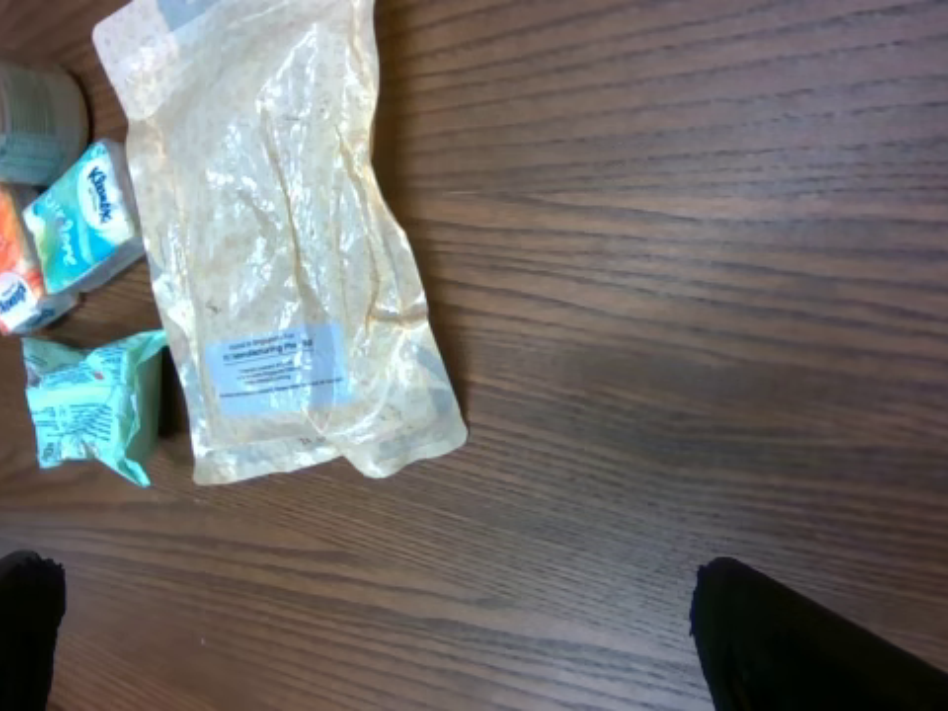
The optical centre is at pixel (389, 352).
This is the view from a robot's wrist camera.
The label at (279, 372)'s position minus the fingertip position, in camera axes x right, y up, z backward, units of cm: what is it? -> -4.5, 2.7, -16.7
